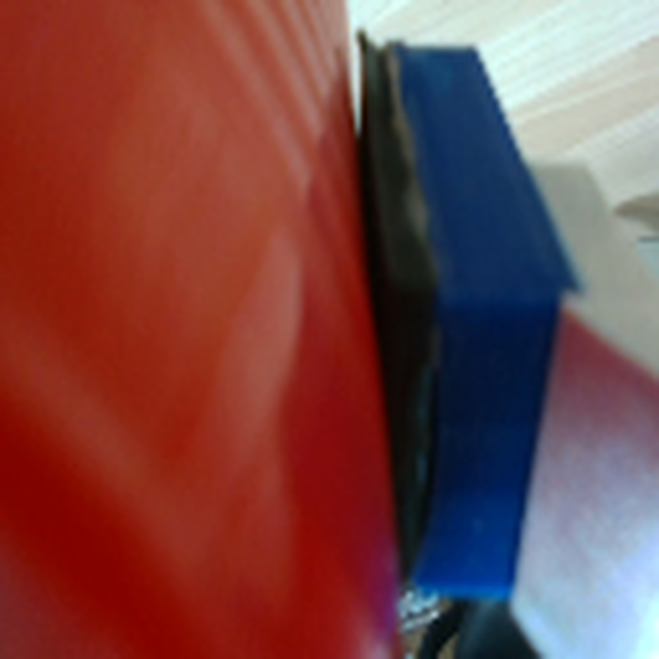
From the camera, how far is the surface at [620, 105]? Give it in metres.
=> Approximately 0.358 m.
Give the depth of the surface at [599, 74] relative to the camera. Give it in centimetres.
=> That's 34.9 cm.
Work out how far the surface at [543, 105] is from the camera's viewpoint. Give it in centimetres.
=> Close to 35.9 cm.
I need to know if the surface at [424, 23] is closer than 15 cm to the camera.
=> no
